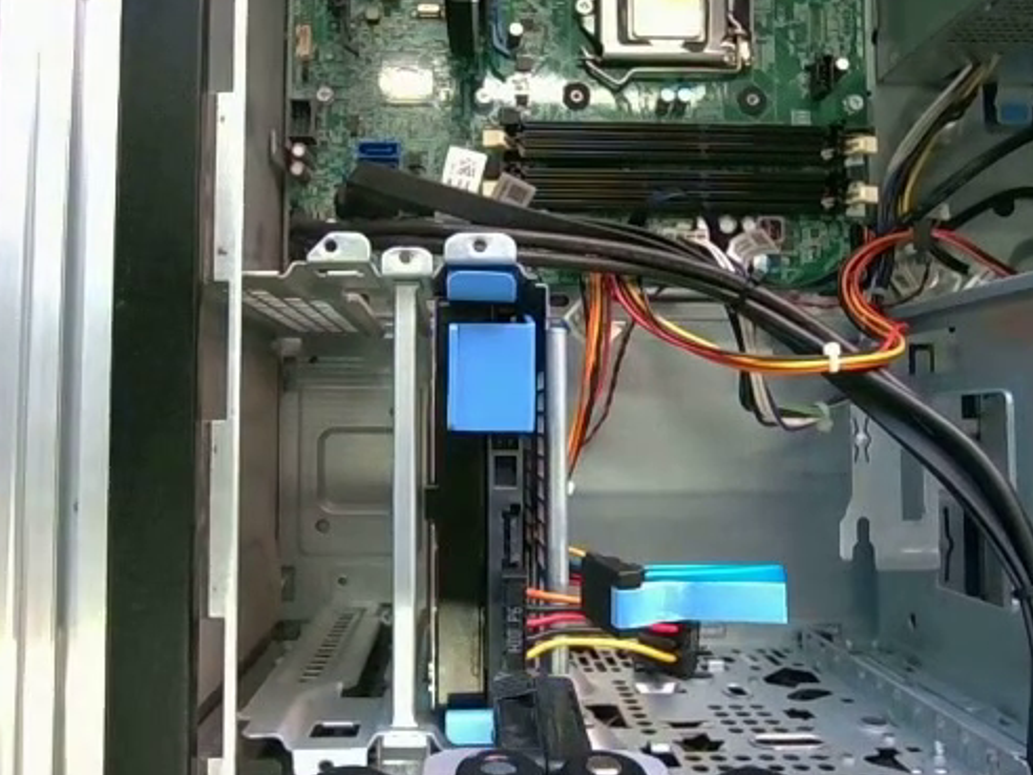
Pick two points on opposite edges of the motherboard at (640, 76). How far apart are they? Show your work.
True size ~ 24.7 cm
Opposite edges: (288, 76), (868, 76)
Size in the image = 868 - 288 = 580 px
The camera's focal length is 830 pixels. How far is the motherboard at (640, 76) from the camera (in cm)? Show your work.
Distance from the camera = focal length * true size / size in the image = 830 * 24.7 / 580 = 35.3 cm
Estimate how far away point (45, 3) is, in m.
0.36
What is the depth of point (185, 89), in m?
0.19
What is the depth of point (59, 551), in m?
0.35
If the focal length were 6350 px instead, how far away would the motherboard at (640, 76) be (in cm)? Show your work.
Distance from the camera = focal length * true size / size in the image = 6350 * 24.7 / 580 = 270.4 cm
